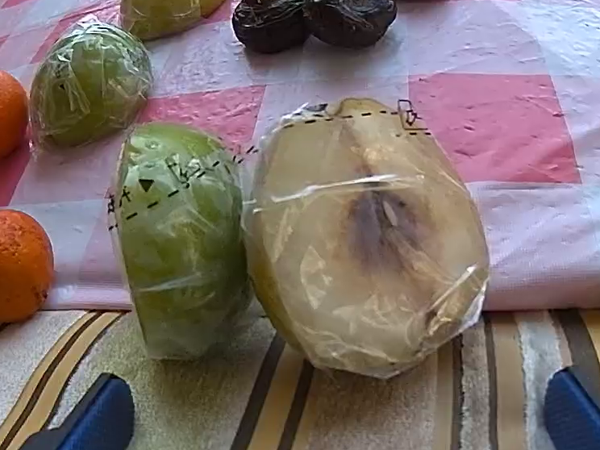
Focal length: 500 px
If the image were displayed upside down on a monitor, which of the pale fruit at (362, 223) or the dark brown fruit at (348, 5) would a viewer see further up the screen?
the pale fruit

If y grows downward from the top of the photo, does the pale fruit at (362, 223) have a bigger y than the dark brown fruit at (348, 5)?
yes

